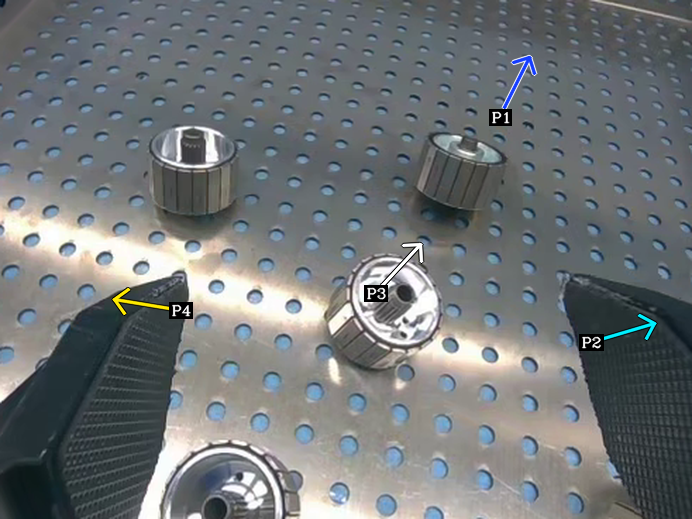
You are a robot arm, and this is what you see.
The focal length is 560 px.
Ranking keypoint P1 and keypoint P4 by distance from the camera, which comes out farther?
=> keypoint P1
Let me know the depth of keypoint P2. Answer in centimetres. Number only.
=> 8.0
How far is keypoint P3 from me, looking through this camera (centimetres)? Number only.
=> 25.6
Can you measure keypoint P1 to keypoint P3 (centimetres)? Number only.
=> 18.3
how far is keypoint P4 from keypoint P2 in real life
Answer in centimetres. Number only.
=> 7.9
